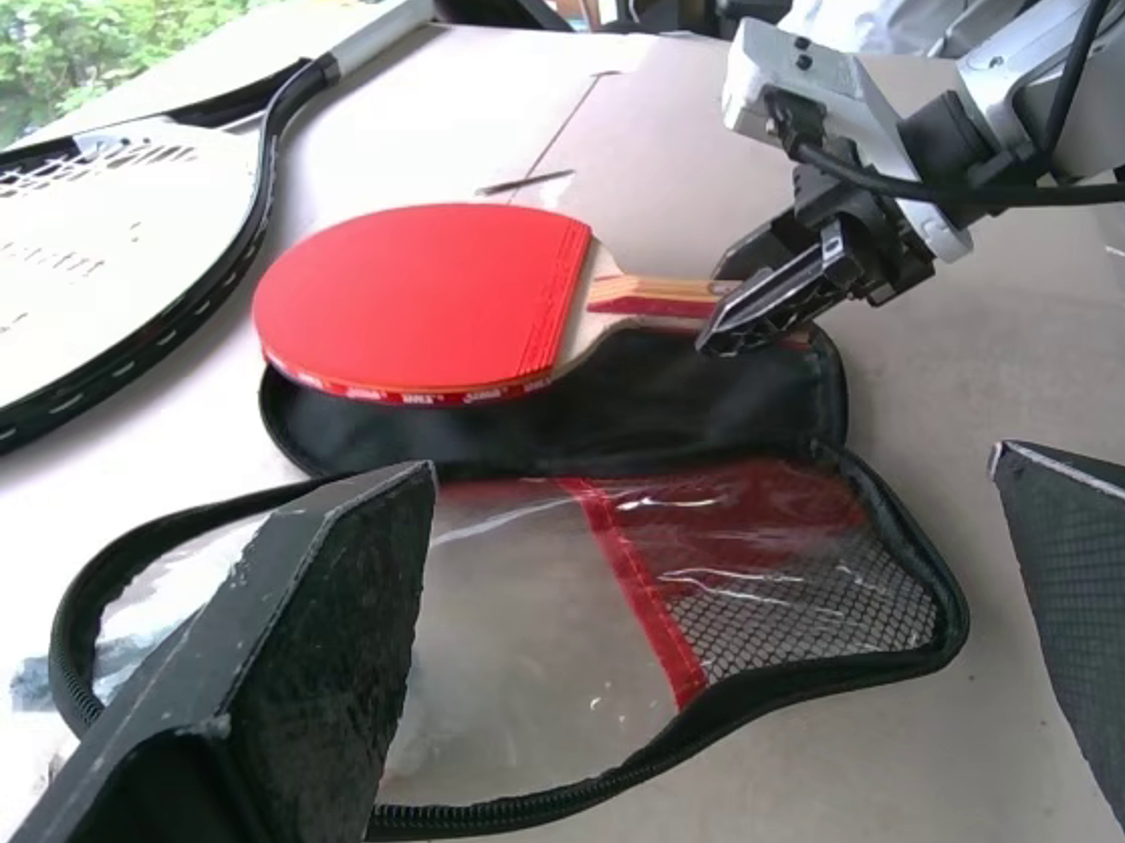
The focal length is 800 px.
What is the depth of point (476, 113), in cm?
56.3
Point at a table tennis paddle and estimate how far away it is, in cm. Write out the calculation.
Location: (450, 301)
Edges: (255, 304), (712, 304)
Size in the image = 712 − 255 = 457 px
Physical size ≈ 19.2 cm
Depth = focal length × physical size ÷ size in the image = 800 × 19.2 ÷ 457 = 33.6 cm
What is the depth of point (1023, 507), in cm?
9.7
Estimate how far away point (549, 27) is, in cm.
70.3
